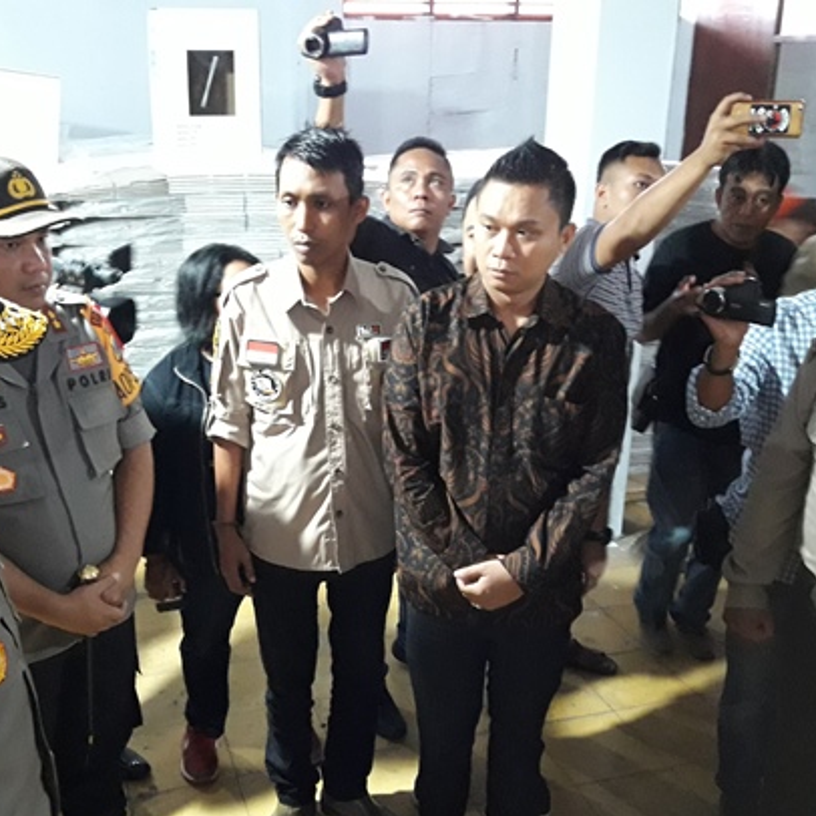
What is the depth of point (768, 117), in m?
2.18
